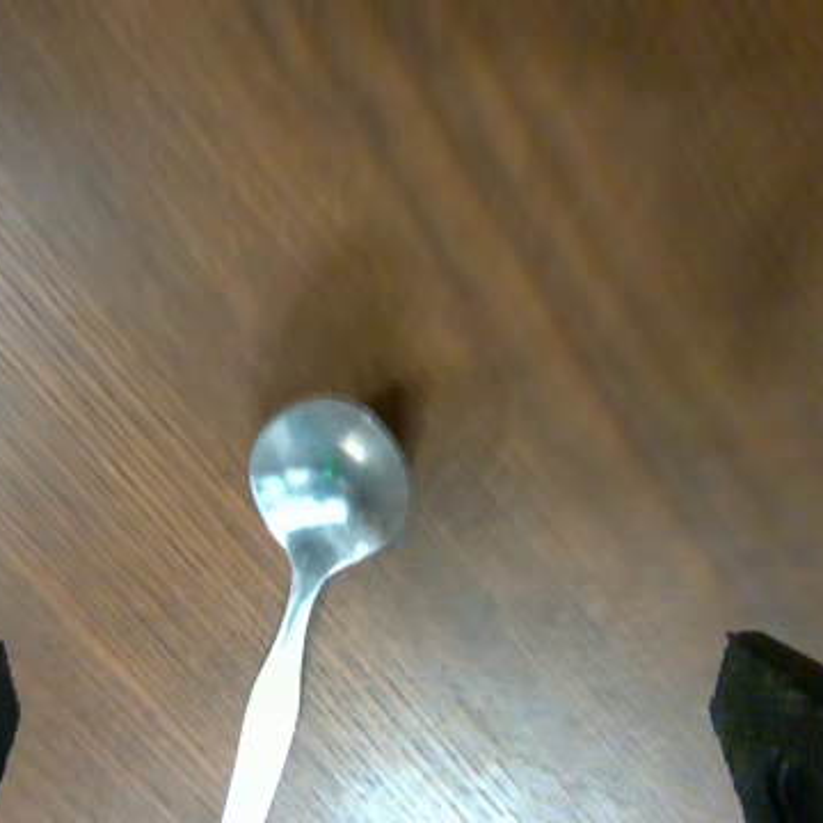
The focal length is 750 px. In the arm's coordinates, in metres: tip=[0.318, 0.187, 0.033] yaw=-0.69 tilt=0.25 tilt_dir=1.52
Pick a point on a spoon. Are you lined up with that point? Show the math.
Spoon: at (330, 467)
Spot straight below the gripper: (400, 539)
Gap right in the picture ≈ -0.010 m
Gap up in the picture ≈ 0.019 m
Picture right, in the arm's axes = (cos(yaw), sin(yaw)) = (cos(-0.69), sin(-0.69)) = (0.771, -0.637)
Picture up, in the arm's axes = (-sin(yaw), cos(yaw)) = (0.637, 0.771)
Move = gap right × picture right + gap up × picture up = -0.010 × (0.771, -0.637) + 0.019 × (0.637, 0.771) = (0.004, 0.021) m
New position = tip + move = (0.318, 0.187) + (0.004, 0.021) = (0.322, 0.208) m
Length of the move = √(0.004² + 0.021²) = 0.021 m
Lined up (within 0.02 m)? 0.021 ≥ 0.02, so no
